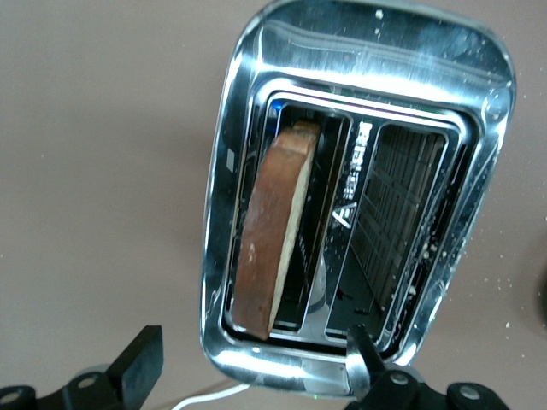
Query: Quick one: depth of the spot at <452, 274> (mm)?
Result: 200 mm.
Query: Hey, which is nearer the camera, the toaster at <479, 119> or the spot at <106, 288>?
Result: The toaster at <479, 119>.
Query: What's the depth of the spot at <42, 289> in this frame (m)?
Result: 0.421 m.
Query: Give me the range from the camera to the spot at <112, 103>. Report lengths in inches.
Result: 13.5 in.
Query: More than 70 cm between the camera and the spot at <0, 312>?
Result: No.
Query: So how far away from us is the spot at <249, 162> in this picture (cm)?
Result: 17.6 cm.
